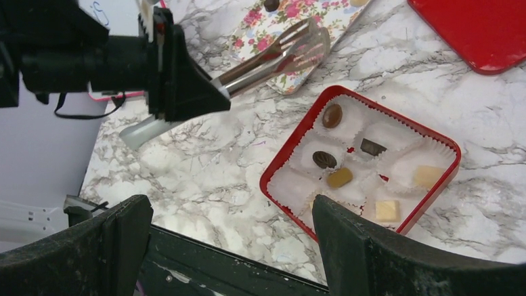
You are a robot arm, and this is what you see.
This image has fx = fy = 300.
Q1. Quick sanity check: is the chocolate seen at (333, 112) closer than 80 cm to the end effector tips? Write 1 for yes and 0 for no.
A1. 1

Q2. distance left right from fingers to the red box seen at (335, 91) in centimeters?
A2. 13.9 to the right

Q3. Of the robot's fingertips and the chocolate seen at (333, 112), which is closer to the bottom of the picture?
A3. the robot's fingertips

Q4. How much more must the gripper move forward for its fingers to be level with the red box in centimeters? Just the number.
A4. 26.4

